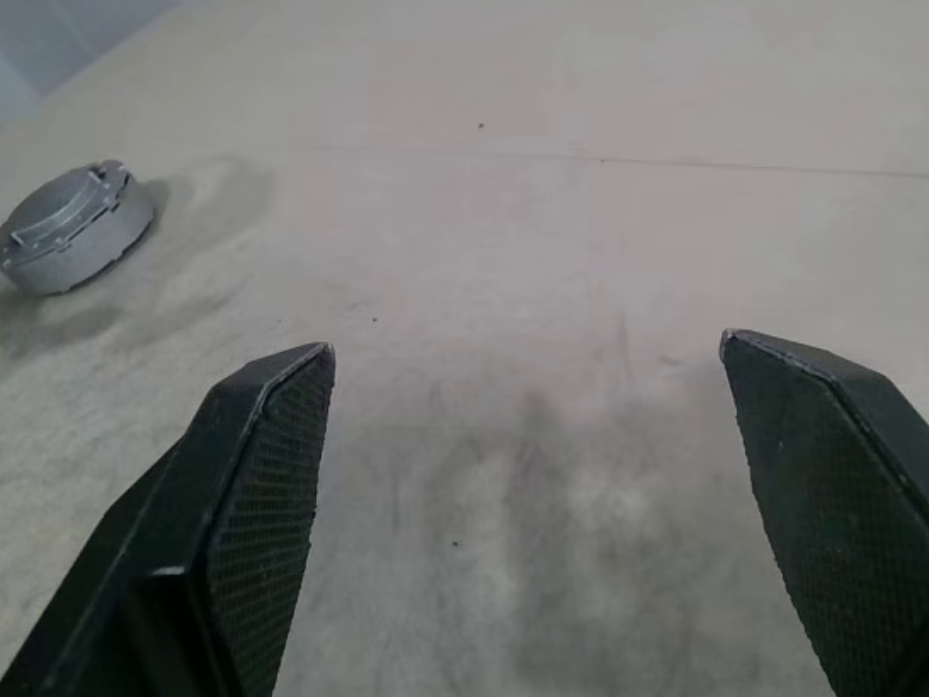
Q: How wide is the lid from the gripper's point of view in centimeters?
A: 7.8
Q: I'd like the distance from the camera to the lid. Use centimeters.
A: 32.4
